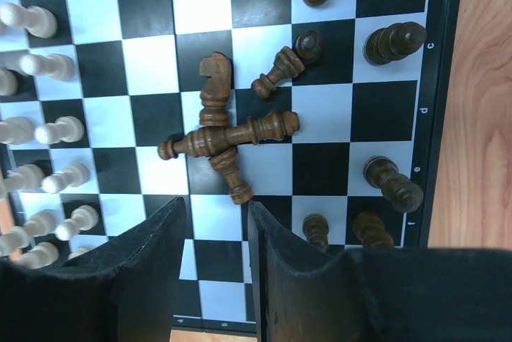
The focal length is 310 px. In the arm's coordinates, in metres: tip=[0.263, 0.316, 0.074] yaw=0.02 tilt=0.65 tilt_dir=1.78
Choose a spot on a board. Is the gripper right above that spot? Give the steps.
Board: at (136, 43)
Spot straight below the gripper: (224, 187)
Error right in the picture ≈ -0.051 m
Error up in the picture ≈ 0.082 m
Picture right, in the arm's axes = (cos(yaw), sin(yaw)) = (cos(0.02), sin(0.02)) = (1.000, 0.020)
Picture up, in the arm's axes = (-sin(yaw), cos(yaw)) = (-0.020, 1.000)
Move = error right * picture right + error up * picture up = -0.051 * (1.000, 0.020) + 0.082 * (-0.020, 1.000) = (-0.053, 0.081) m
Goal = tip + move = (0.263, 0.316) + (-0.053, 0.081) = (0.210, 0.397) m
Distance to move = sqrt((-0.053)^2 + 0.081^2) = 0.097 m
Lined up (within 0.02 m)? 0.097 >= 0.02, so no
